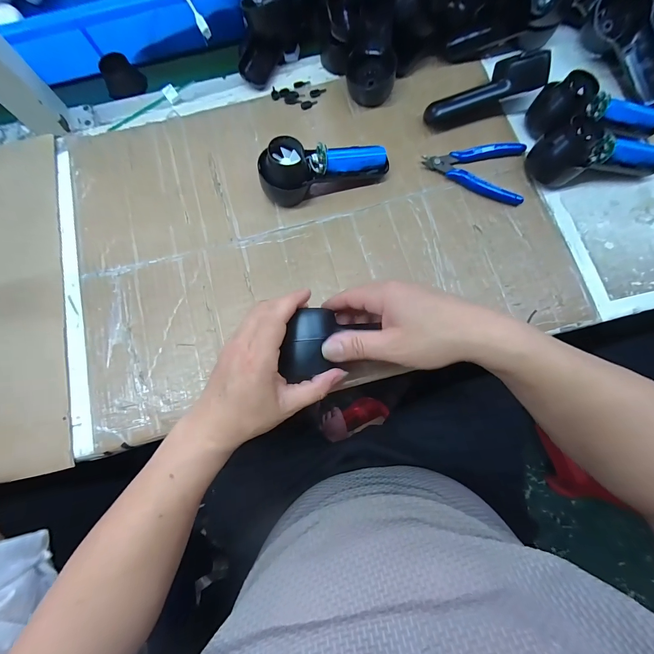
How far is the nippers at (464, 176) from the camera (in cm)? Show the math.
Edge pixels: (422, 156), (523, 200)
Real size ~ 13.3 cm
Size in the image = sqrt((523 - 422)**2 + (200 - 156)**2) = 110 px
Focal length ~ 310 px
Depth = focal length * real size / size in the image = 310 * 13.3 / 110 = 37.5 cm
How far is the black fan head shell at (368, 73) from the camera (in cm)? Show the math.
Edge pixels: (371, 48), (371, 107)
Real size ~ 7.5 cm
Size in the image = 107 - 48 = 59 px
Depth = focal length * real size / size in the image = 310 * 7.5 / 59 = 39.4 cm
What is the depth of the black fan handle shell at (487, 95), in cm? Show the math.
Edge pixels: (423, 118), (551, 60)
Real size ~ 17.1 cm
Size in the image = sqrt((551 - 423)**2 + (118 - 60)**2) = 141 px
Depth = focal length * real size / size in the image = 310 * 17.1 / 141 = 37.6 cm
